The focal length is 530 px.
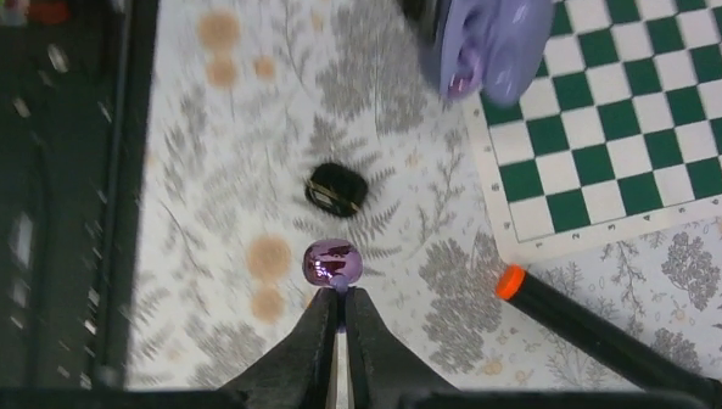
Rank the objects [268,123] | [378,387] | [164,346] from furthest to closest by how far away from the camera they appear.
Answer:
[268,123] → [164,346] → [378,387]

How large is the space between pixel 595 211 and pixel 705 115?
6.06 inches

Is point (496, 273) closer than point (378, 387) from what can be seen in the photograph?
No

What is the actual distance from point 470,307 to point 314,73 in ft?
0.853

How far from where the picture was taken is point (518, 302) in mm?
460

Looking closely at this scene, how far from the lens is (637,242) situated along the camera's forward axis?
0.507m

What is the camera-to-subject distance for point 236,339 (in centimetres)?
45.4

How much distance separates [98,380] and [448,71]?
390mm

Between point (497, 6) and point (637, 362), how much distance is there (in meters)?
0.361

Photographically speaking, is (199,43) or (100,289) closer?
(100,289)

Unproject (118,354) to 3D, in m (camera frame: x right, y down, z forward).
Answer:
(-0.210, 0.131, 0.442)

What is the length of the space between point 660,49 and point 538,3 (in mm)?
390

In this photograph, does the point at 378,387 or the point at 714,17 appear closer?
the point at 378,387

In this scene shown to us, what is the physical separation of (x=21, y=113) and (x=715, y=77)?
661mm

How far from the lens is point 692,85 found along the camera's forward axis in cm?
53.6

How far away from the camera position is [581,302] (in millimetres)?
492

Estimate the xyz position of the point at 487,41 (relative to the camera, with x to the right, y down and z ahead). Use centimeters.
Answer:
(5.7, -7.2, 24.2)

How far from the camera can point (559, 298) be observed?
460mm

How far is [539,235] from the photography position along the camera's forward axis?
496 mm

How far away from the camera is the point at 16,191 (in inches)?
17.70

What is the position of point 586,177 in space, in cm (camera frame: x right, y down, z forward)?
(21.5, -2.5, 51.0)

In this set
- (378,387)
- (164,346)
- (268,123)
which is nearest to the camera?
(378,387)

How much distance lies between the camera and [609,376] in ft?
1.590
